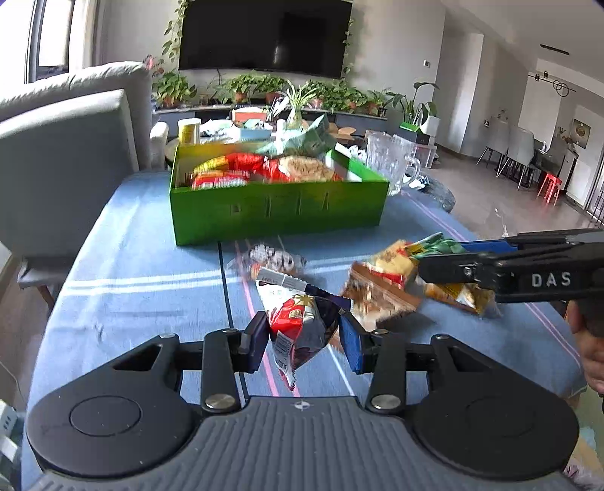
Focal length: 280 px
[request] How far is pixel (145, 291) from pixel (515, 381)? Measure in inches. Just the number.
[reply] 10.9
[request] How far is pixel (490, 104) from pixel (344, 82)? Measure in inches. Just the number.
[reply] 114.2
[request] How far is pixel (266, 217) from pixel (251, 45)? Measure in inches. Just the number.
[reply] 100.0
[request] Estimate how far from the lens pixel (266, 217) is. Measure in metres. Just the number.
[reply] 0.326
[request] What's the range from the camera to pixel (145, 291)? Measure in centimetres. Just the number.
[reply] 23.9
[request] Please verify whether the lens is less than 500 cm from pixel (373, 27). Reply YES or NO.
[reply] YES
